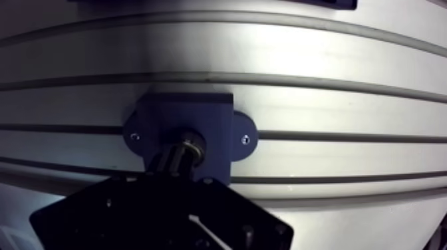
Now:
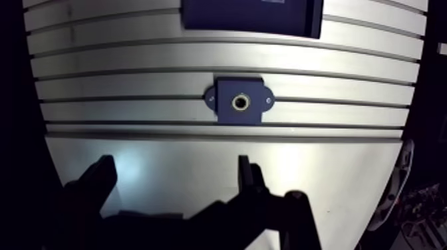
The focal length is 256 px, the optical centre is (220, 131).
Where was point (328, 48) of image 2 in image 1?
[363, 37]
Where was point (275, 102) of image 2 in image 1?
[259, 142]
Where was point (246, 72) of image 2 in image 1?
[201, 83]
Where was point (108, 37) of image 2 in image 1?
out of view
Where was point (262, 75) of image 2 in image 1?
[232, 89]
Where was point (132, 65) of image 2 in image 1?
[20, 75]
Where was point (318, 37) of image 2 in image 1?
[352, 5]
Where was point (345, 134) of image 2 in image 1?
[379, 190]
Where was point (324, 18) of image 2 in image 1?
out of view
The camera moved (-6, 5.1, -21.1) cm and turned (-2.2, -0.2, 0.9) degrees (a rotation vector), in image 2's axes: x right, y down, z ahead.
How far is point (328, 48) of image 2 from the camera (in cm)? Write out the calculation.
Match in image 1: (363, 37)
Lens distortion: too large to triangulate
Depth ~ 39.3 cm
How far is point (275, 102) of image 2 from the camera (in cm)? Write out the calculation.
Match in image 1: (259, 142)
Lens distortion: small
Corrected for the turn = (259, 142) rotated by (2.2, 0.2, -0.9) degrees = (260, 132)
Disparity in y = 132 - 102 = 30 px
Pixels from centre = 132 - 131 = 1 px
Depth = (focal length * move down - pixels from centre * move ahead) / disparity = (256 * 5.1 - 1 * (-21.1)) / 30 = (1305.6 - (-21.1)) / 30 = 1326.7 / 30 = 44.2 cm
